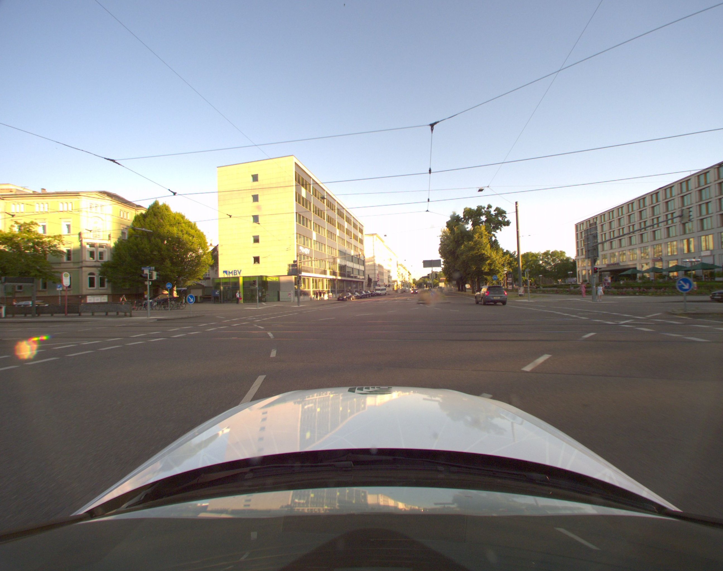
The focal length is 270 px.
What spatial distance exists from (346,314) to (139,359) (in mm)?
11169

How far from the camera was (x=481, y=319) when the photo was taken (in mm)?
11914

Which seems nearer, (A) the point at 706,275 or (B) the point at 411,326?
(B) the point at 411,326

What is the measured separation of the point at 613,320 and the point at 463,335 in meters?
6.71

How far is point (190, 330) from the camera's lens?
11.5 m

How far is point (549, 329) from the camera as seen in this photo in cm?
862

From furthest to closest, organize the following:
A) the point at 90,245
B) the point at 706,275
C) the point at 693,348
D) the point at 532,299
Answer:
the point at 706,275 → the point at 90,245 → the point at 532,299 → the point at 693,348

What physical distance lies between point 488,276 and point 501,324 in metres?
33.3

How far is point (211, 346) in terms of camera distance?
7679 millimetres

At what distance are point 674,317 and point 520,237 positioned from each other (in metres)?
26.4

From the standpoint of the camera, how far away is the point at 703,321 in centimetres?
921

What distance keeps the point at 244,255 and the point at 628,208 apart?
3816 inches

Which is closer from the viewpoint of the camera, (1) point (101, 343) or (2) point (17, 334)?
(1) point (101, 343)

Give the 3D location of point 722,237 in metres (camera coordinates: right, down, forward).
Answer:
(66.49, -8.51, 50.61)

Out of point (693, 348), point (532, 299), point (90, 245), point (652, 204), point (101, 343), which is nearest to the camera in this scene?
point (693, 348)

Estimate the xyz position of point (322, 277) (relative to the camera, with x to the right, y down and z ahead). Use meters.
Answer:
(-8.83, -1.29, 54.30)

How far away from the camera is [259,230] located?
43.4m

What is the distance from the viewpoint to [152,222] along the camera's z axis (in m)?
38.3

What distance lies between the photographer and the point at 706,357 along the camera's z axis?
5066 millimetres

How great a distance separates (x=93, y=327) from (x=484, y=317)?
19.5 m

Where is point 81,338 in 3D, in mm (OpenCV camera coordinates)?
(-10695, 2038, 10140)

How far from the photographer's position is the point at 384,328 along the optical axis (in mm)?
9979

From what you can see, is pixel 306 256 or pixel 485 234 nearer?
pixel 485 234
